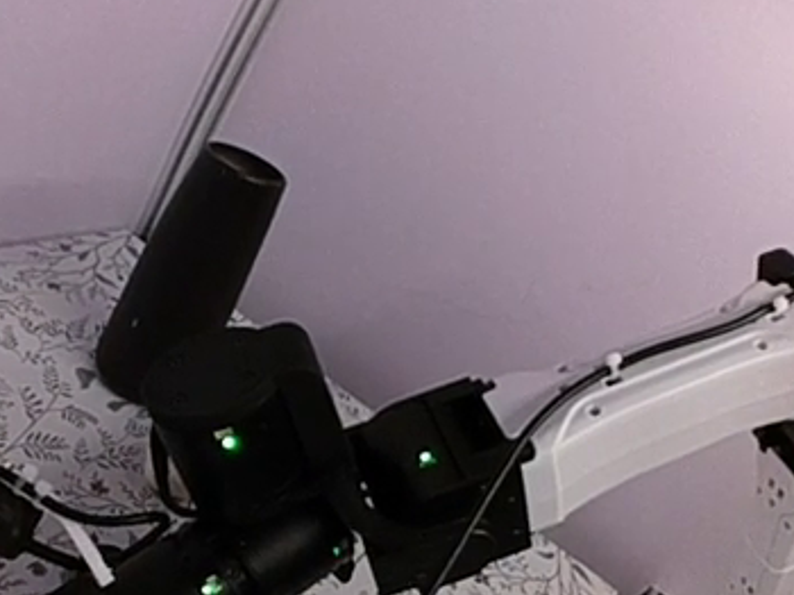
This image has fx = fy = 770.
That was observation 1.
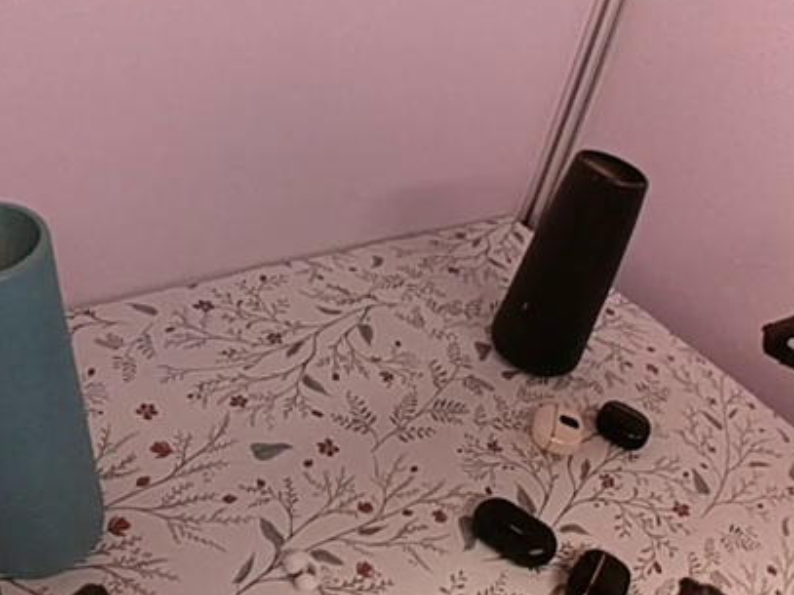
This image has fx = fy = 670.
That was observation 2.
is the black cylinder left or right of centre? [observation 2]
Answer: Right
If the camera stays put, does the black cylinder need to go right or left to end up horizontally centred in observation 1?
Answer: Right
